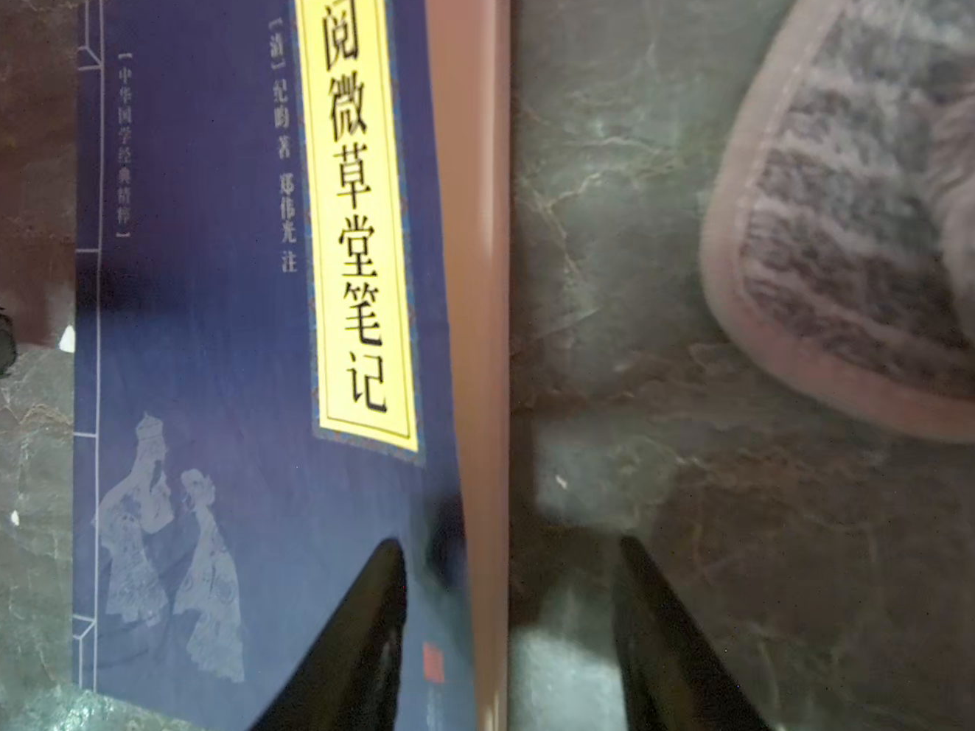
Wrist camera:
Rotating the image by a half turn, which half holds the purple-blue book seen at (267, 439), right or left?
right

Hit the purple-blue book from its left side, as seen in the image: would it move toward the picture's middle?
yes

